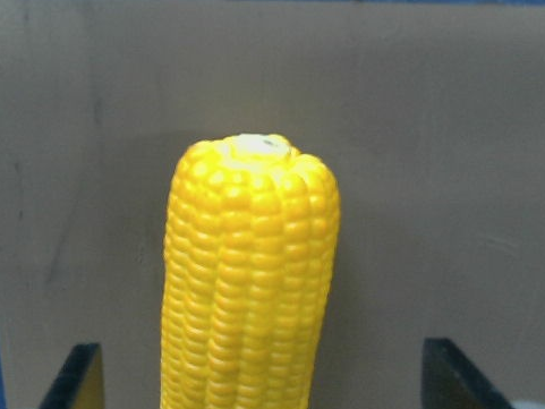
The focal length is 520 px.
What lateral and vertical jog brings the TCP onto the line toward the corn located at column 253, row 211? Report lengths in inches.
0.1 in left / 1.9 in up
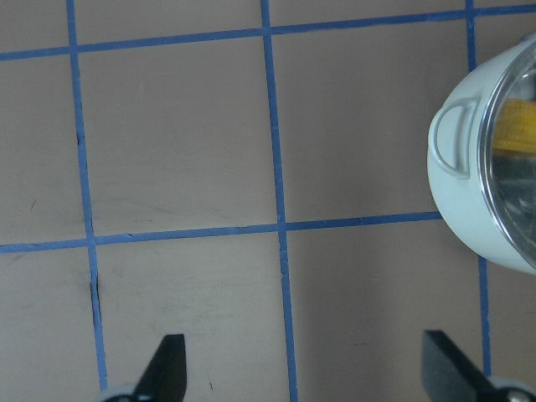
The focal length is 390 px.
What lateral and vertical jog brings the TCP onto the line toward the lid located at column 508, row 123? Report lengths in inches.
8.4 in right / 4.3 in up
